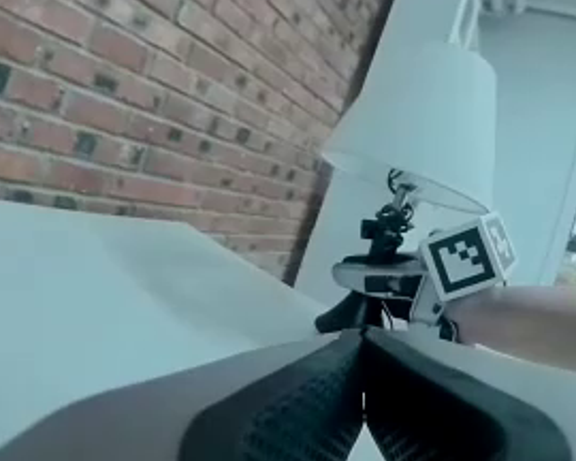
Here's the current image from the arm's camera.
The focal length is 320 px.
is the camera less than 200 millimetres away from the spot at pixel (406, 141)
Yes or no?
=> no
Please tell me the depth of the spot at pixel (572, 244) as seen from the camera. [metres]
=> 1.784 metres
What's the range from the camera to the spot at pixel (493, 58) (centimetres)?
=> 182.5 centimetres
